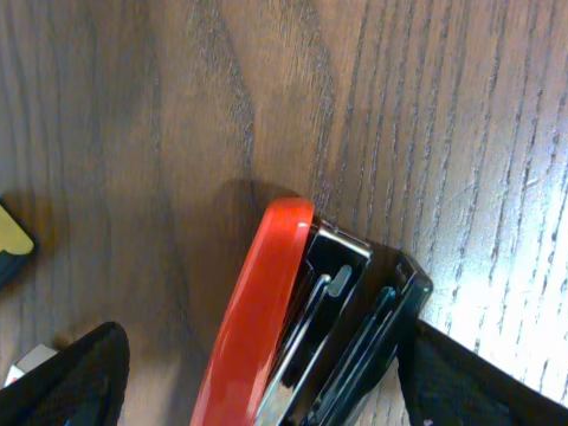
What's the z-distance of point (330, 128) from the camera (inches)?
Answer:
3.8
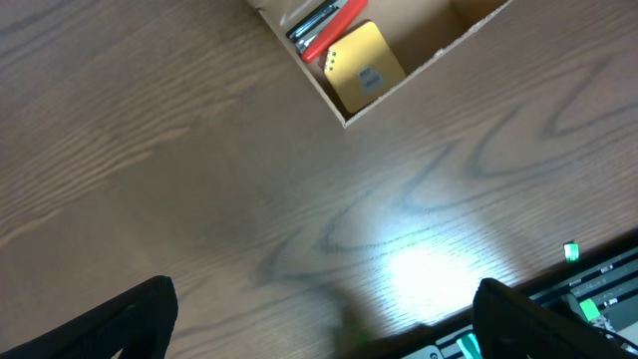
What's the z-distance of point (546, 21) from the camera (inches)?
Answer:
14.5
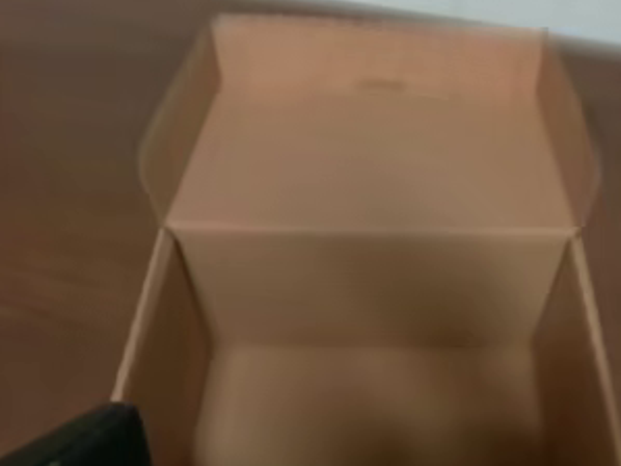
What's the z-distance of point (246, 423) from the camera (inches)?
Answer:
14.5
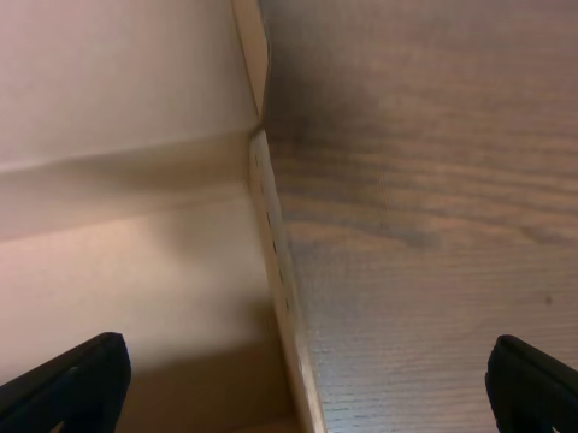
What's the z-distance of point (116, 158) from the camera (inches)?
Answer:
5.5
